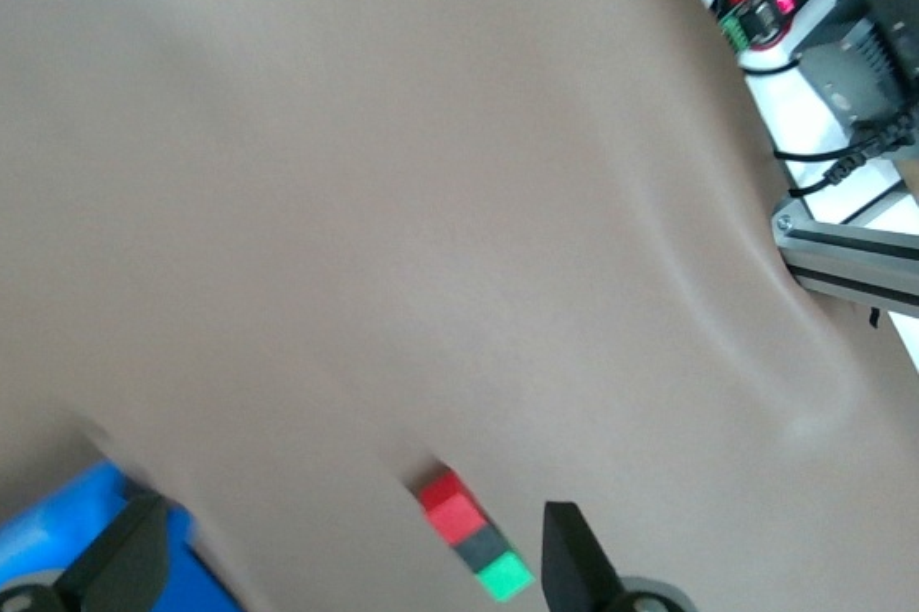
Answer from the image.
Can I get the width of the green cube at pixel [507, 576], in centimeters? 3.8 centimeters
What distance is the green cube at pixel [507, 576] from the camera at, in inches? 20.4 inches
